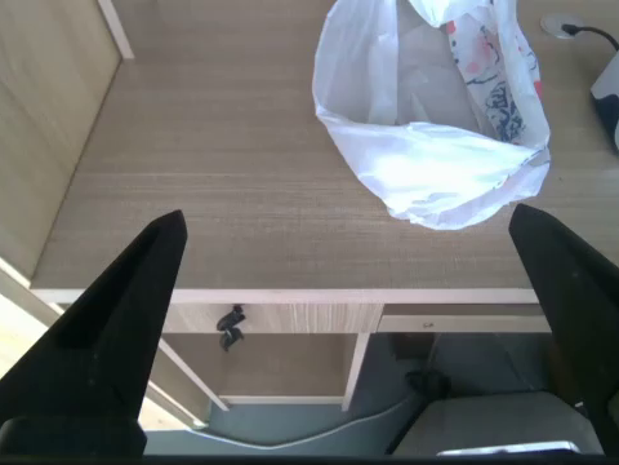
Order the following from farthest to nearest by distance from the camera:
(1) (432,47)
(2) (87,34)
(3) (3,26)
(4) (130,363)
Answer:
(1) (432,47), (2) (87,34), (3) (3,26), (4) (130,363)

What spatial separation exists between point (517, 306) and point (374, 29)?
357mm

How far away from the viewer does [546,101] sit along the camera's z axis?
1.630 ft

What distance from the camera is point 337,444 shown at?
924mm

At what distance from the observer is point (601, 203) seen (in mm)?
413

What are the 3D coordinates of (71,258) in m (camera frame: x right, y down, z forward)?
(-0.210, 0.024, 0.375)

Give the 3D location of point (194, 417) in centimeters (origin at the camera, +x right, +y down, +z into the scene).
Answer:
(-23.4, 37.8, 86.0)

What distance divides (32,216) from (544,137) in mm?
452

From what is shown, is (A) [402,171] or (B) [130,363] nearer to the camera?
(B) [130,363]

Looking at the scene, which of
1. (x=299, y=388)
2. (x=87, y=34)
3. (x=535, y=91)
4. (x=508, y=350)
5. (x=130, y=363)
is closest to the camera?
(x=130, y=363)

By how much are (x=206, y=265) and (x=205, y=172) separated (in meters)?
0.108

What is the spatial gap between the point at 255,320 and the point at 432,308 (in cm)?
18.7

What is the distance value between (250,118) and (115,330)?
41.6cm

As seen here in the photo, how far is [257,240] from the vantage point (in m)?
0.385

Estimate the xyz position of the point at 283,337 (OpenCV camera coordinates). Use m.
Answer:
(-0.057, 0.234, 0.942)

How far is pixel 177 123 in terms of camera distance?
0.471 metres

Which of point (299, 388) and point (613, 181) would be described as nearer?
point (613, 181)

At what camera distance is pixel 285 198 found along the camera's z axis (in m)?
0.413

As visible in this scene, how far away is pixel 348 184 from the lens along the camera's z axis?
1.387 ft

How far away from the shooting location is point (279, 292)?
1.179 feet

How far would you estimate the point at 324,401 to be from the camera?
3.078 feet

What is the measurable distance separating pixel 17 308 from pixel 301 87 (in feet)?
1.203

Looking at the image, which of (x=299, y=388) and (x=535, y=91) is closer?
(x=535, y=91)
